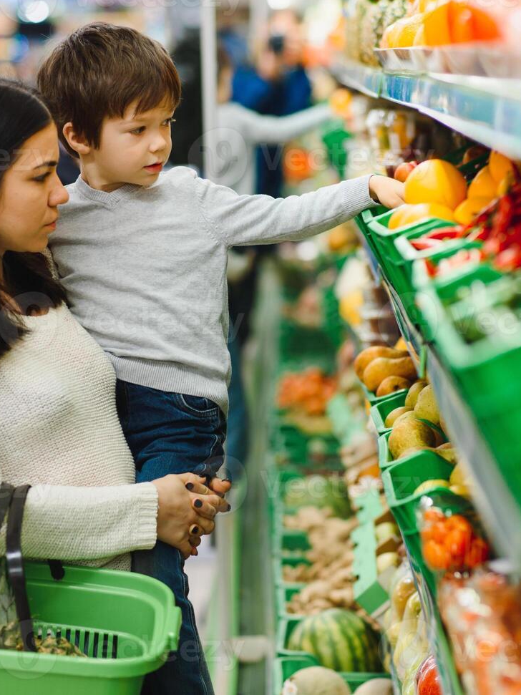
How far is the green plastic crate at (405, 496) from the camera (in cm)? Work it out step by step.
Endpoints: (440, 455), (399, 528)
Real span ≈ 13.2 cm
Span in the image = sqrt((440 - 399)^2 + (528 - 455)^2) = 84 px
Focal length ≈ 1020 px
Depth = focal length * real span / span in the image = 1020 * 13.2 / 84 = 160.3 cm
